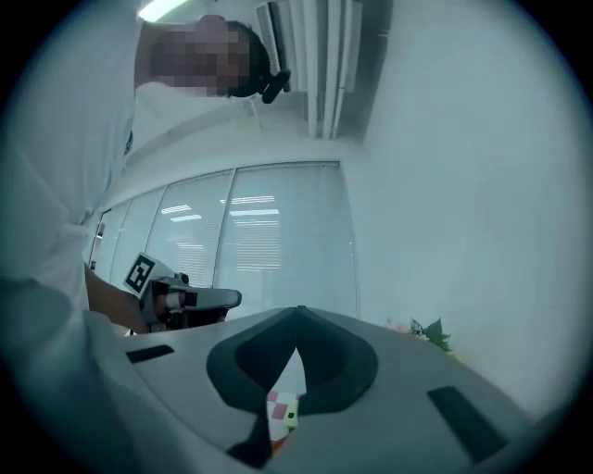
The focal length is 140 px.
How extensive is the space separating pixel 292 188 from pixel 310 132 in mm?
768

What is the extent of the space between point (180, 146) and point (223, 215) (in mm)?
1879

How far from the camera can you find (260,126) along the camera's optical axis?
1.499m

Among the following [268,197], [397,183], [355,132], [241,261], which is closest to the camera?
[397,183]

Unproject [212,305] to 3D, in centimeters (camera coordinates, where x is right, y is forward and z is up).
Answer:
(-11.1, 15.6, -9.1)

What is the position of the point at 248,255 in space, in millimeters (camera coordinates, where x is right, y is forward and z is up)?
(-376, 1041, -144)

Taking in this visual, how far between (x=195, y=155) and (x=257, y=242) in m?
1.650

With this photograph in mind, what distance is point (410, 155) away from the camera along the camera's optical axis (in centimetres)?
63.8

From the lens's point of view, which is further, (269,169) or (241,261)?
(269,169)

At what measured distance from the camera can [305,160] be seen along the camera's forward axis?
1.281 m

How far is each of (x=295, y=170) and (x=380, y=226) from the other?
92.1 centimetres

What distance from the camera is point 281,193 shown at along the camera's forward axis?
1.203 m

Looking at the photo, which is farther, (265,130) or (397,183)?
(265,130)

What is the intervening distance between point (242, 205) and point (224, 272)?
600 mm

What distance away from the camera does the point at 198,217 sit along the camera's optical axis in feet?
3.878

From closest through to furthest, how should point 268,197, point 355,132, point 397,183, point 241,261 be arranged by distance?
point 397,183 < point 241,261 < point 268,197 < point 355,132

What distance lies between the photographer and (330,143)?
4.492 ft

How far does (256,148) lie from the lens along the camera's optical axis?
1.413 meters

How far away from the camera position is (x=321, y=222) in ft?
3.589

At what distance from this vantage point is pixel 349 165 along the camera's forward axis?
1253mm

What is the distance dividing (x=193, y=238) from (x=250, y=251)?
1.995ft

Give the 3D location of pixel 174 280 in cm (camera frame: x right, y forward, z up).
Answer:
(-19.7, 17.6, -7.1)
